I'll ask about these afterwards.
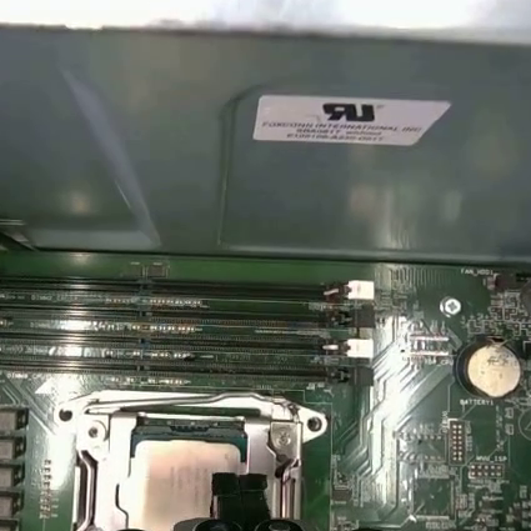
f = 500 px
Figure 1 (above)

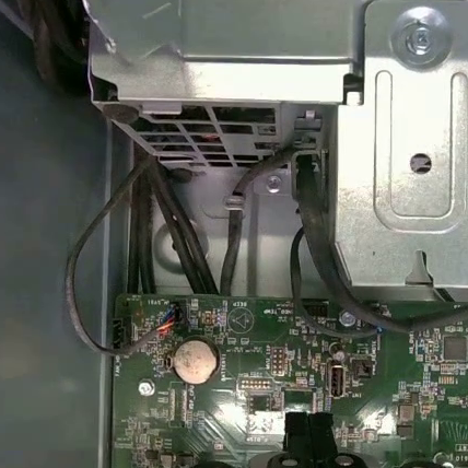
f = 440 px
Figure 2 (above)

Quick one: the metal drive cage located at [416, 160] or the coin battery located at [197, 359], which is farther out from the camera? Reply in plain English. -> Probably the coin battery.
